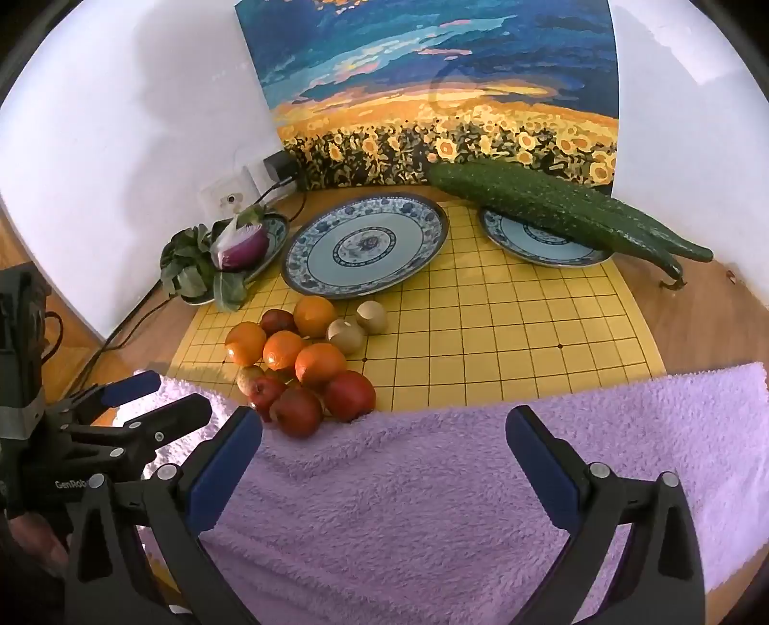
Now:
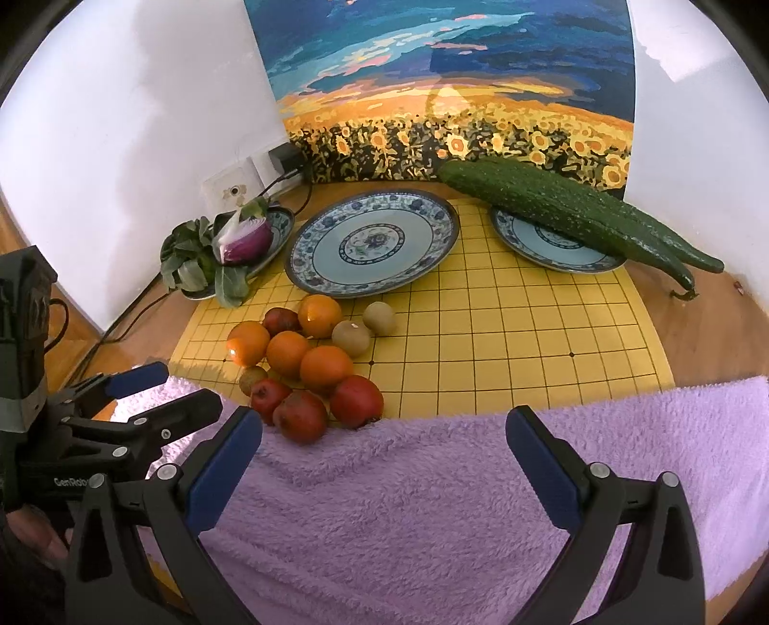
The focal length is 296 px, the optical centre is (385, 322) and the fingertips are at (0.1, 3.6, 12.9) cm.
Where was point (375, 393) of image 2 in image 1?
[367, 388]
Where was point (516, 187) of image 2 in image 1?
[502, 187]
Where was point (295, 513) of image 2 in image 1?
[291, 506]
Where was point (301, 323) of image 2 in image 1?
[296, 323]
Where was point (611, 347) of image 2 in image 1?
[600, 338]
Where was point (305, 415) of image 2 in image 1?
[301, 411]
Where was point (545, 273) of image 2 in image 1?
[533, 269]
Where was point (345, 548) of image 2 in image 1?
[340, 538]
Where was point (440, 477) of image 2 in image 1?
[432, 466]
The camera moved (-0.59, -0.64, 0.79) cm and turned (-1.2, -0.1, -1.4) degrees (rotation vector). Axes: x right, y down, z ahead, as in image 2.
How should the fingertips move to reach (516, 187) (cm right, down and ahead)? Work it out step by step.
Same point in image 1: (502, 187)
Lens distortion: too large to triangulate
Estimated depth ≈ 23.3 cm
Right of the camera ≈ 12.1 cm
Down from the camera ≈ -12.5 cm
From the fingertips = (right, down, depth) − fingertips = (12.1, -12.5, 23.3) − (0.1, 3.6, 12.9) = (12.0, -16.1, 10.4) cm
Would closing now pinch that exact spot? no
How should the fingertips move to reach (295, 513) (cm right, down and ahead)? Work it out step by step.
Same point in image 1: (291, 506)
Lens distortion: too large to triangulate
Estimated depth ≈ 14.2 cm
Right of the camera ≈ -5.3 cm
Down from the camera ≈ 11.3 cm
From the fingertips = (right, down, depth) − fingertips = (-5.3, 11.3, 14.2) − (0.1, 3.6, 12.9) = (-5.4, 7.7, 1.3) cm
Would closing now pinch that exact spot? no
